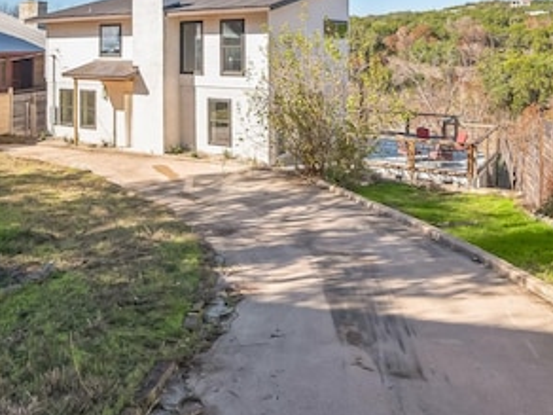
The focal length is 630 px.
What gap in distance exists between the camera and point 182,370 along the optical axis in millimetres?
5088

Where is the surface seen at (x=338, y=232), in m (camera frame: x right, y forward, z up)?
(0.97, 10.09, -0.37)

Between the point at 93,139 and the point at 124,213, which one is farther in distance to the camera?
the point at 93,139

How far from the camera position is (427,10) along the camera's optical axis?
46341 mm

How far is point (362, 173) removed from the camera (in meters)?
15.1

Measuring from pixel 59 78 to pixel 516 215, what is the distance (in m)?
16.8

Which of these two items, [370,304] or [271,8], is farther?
[271,8]

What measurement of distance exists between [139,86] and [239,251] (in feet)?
40.4

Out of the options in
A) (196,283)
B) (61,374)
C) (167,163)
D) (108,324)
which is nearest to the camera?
(61,374)

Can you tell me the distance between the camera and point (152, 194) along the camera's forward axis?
13.3 meters

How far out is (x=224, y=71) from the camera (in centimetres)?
1840

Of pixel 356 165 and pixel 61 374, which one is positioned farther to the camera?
pixel 356 165

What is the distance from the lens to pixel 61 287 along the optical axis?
269 inches

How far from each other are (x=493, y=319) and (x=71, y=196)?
909cm

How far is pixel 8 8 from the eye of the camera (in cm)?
7554

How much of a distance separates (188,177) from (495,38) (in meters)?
25.2

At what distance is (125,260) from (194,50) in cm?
1232

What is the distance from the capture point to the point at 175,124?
19655 millimetres

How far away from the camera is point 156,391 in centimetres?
458

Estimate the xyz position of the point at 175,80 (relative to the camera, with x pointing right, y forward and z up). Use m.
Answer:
(-3.19, 19.44, 4.01)

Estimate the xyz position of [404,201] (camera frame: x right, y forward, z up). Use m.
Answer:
(2.72, 13.46, 0.15)

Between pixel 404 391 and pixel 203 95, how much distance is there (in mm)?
15331

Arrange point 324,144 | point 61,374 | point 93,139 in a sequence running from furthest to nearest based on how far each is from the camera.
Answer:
1. point 93,139
2. point 324,144
3. point 61,374
